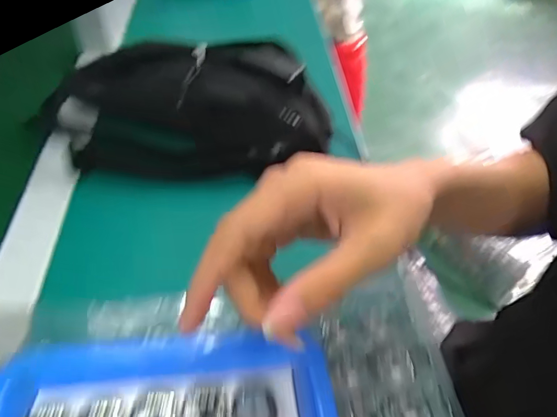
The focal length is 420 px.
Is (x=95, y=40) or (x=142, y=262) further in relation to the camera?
(x=95, y=40)

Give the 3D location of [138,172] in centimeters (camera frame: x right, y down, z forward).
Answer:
(-14.2, -3.7, 42.6)

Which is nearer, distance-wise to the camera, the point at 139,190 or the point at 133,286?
the point at 139,190

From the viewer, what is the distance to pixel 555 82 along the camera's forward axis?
1972mm

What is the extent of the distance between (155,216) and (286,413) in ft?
0.865

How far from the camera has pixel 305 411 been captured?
230 mm

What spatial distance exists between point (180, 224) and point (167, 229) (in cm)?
1.5

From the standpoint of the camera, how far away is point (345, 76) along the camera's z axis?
111.4cm

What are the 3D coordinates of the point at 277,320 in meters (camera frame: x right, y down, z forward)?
(-0.001, 0.048, 0.178)

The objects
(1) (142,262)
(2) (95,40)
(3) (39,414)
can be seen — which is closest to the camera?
(3) (39,414)

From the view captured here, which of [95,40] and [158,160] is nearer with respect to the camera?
[158,160]

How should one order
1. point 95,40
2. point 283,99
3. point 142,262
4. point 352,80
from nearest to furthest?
point 283,99 < point 142,262 < point 95,40 < point 352,80

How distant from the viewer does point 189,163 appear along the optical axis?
1.361 ft

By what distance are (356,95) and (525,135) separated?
911mm

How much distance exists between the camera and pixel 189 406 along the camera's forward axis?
0.228 m

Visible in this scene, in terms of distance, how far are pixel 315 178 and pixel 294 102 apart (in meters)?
0.242

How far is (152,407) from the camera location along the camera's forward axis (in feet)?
0.737

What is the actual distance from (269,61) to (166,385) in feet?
1.046

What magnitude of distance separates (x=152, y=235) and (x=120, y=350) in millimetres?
229

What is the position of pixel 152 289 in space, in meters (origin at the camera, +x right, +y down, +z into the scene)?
(-0.152, 0.098, 0.507)

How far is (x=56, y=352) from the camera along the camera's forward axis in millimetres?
231

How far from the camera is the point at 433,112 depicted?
2.185 metres

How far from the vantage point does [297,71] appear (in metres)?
0.431
